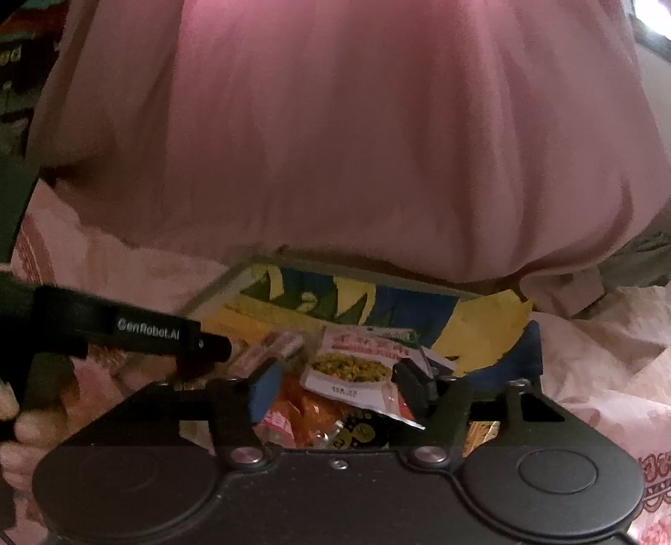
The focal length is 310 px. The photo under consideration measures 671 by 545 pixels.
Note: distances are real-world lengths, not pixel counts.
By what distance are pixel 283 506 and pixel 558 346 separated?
1.163ft

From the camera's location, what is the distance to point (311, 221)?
498mm

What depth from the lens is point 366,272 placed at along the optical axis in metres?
0.381

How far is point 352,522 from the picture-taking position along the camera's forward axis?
0.129 feet

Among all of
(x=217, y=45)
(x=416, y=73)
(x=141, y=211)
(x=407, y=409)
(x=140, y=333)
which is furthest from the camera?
(x=141, y=211)

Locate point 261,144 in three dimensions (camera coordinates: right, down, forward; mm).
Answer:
(-136, -252, 496)

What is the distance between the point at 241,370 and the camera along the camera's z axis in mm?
229

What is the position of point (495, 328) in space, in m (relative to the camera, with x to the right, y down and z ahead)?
(0.164, 0.041, 0.297)

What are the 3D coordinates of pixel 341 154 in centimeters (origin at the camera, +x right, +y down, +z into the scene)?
(0.3, -21.1, 46.2)

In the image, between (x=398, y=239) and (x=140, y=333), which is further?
(x=398, y=239)

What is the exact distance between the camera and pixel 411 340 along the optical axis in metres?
0.312

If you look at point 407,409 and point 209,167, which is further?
point 209,167

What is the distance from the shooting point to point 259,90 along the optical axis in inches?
17.52

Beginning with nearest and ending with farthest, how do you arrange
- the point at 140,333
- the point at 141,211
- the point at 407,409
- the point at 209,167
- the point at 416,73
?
the point at 140,333
the point at 407,409
the point at 416,73
the point at 209,167
the point at 141,211

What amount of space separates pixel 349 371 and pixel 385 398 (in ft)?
0.119

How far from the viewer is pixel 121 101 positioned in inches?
19.83

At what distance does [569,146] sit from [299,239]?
41.3cm

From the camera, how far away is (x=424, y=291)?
0.355m

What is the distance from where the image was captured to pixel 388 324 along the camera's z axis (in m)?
0.342

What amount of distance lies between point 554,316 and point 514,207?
150 millimetres

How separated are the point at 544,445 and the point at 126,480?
0.282ft

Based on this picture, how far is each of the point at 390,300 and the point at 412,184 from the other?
178mm

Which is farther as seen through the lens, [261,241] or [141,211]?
[141,211]
